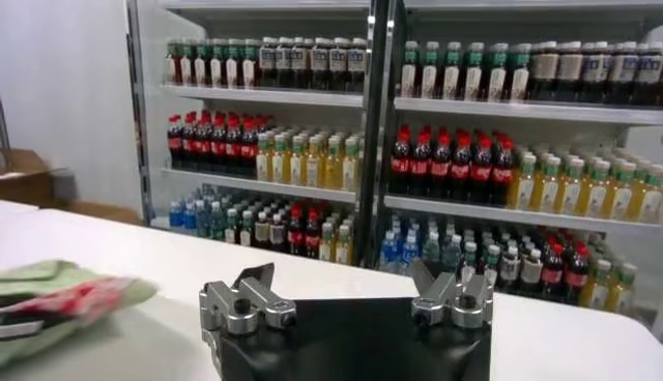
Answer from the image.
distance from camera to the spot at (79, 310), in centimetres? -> About 32.4 cm
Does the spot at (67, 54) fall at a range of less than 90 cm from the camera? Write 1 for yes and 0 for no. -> 0
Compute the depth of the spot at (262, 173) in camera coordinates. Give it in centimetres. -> About 139.7 cm
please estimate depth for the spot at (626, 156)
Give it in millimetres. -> About 1204 mm
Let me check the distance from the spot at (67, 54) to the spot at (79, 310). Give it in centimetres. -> About 260.5 cm
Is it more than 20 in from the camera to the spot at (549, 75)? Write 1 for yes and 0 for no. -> 1
